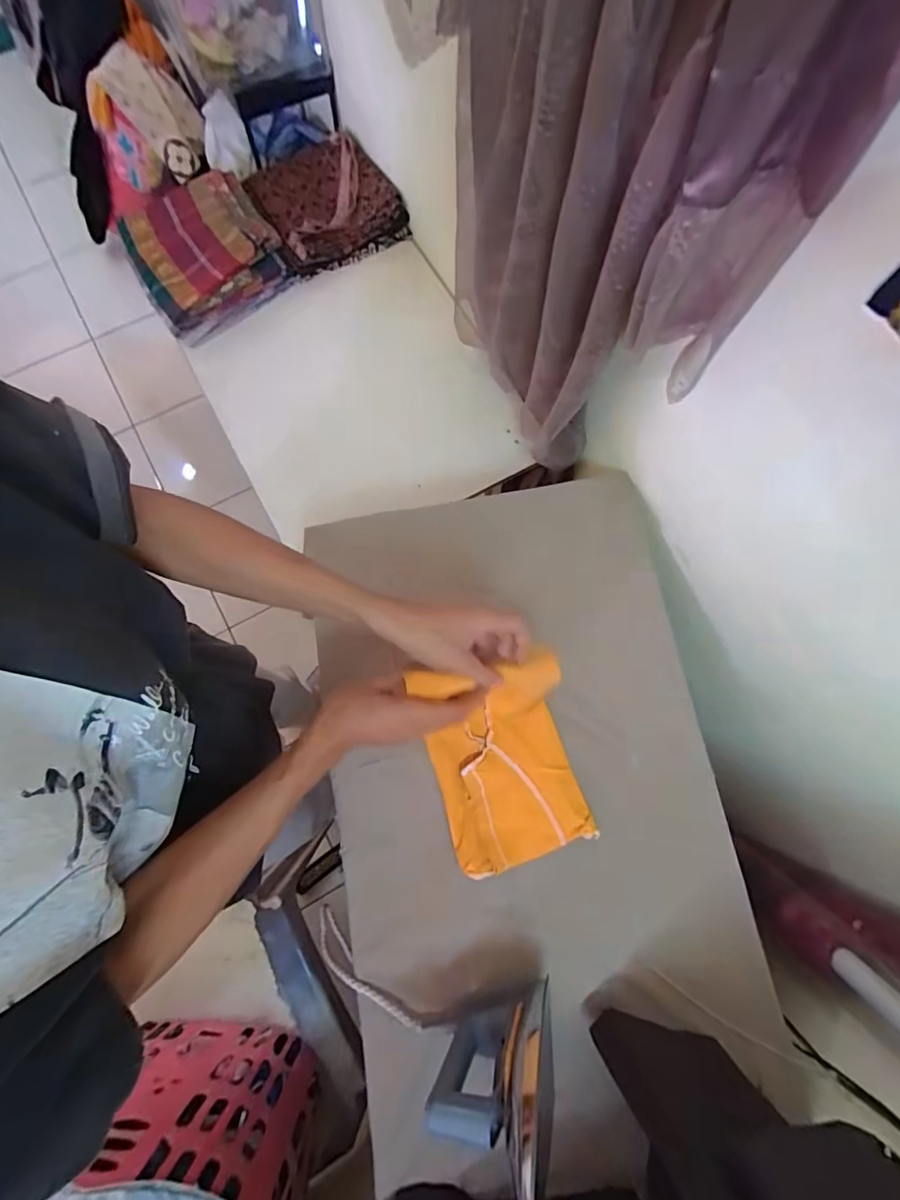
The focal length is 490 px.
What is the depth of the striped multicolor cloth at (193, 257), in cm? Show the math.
Edge pixels: (166, 188), (241, 313)
Real span ≈ 27.1 cm
Span in the image = sqrt((241 - 166)^2 + (313 - 188)^2) = 146 px
Distance = focal length * real span / span in the image = 490 * 27.1 / 146 = 91.0 cm
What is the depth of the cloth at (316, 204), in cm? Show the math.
Edge pixels: (281, 254), (401, 194)
Real span ≈ 26.1 cm
Span in the image = sqrt((401 - 281)^2 + (254 - 194)^2) = 134 px
Distance = focal length * real span / span in the image = 490 * 26.1 / 134 = 95.4 cm
